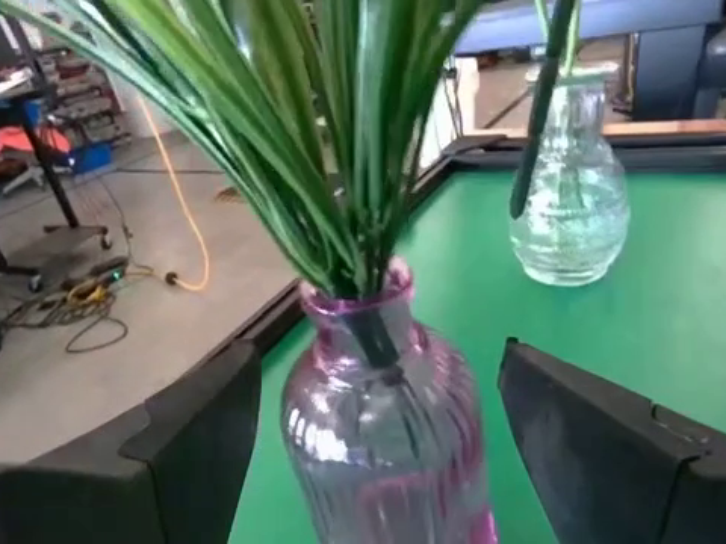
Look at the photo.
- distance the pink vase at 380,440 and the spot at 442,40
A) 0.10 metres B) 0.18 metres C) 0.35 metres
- A) 0.10 metres
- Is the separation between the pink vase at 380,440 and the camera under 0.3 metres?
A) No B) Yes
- B) Yes
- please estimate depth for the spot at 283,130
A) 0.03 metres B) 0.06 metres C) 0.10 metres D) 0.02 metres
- C) 0.10 metres
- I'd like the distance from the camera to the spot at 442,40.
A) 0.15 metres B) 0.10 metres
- B) 0.10 metres
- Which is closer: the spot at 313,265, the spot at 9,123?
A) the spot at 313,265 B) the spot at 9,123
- A) the spot at 313,265
